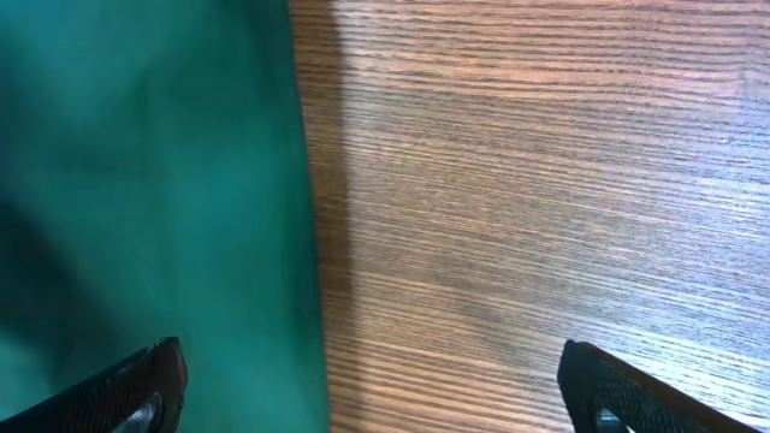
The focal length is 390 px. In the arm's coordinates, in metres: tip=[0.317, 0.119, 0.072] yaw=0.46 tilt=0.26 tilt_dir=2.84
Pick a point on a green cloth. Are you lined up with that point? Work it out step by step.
Green cloth: pixel (159, 248)
Where the gripper would land: (418, 247)
Gap right in the picture ≈ -0.116 m
Gap up in the picture ≈ -0.002 m
Picture right, in the arm's axes = (cos(yaw), sin(yaw)) = (cos(0.46), sin(0.46)) = (0.896, 0.444)
Picture up, in the arm's axes = (-sin(yaw), cos(yaw)) = (-0.444, 0.896)
Move = gap right × picture right + gap up × picture up = -0.116 × (0.896, 0.444) + (-0.002) × (-0.444, 0.896) = (-0.103, -0.053) m
New position = tip + move = (0.317, 0.119) + (-0.103, -0.053) = (0.214, 0.066) m
Length of the move = √((-0.103)² + (-0.053)²) = 0.116 m
Lined up (within 0.02 m)? 0.116 ≥ 0.02, so no
